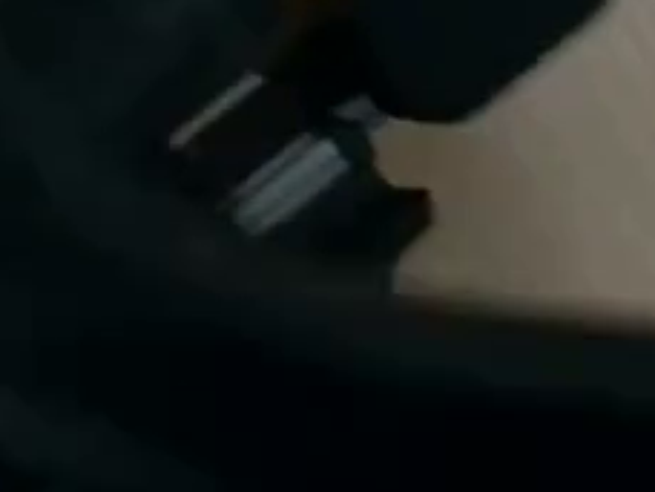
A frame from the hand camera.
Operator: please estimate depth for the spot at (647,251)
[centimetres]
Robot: 19.8 cm
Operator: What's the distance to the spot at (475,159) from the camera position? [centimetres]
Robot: 20.3 cm
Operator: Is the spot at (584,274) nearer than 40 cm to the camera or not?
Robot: yes
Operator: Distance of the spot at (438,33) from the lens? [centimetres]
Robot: 12.0 cm
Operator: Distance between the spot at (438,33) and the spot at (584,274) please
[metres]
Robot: 0.091 m
